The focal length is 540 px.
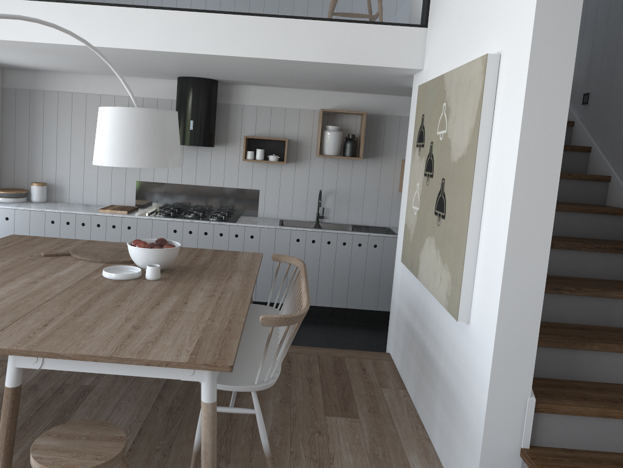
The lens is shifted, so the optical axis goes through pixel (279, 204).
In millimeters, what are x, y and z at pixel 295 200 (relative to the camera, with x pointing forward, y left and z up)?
(5838, -162, 47)

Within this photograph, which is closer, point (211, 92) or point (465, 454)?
point (465, 454)

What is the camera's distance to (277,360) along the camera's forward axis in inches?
108

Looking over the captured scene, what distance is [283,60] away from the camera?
383cm

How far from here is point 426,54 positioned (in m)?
3.74

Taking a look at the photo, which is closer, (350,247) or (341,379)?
(341,379)

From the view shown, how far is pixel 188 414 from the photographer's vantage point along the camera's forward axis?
306cm

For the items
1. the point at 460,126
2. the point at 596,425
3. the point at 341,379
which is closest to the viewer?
the point at 596,425

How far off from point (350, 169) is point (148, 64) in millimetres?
2374

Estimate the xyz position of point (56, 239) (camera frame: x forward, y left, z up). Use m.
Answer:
(3.92, 1.63, -0.25)

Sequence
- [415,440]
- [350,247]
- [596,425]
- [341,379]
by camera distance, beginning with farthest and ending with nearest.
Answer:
[350,247]
[341,379]
[415,440]
[596,425]

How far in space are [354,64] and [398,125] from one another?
2056mm

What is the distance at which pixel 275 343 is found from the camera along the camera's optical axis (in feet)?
9.81

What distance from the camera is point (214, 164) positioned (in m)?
5.81

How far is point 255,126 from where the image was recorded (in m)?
5.76

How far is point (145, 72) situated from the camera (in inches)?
207

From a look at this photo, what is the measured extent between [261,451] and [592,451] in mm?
1502

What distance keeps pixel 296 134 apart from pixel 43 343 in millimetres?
4089

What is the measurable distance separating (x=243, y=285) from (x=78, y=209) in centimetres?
310

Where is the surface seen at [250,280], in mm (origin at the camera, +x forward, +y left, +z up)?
(3159, 176, -443)

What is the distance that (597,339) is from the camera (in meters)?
2.54

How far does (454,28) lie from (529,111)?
1223 millimetres
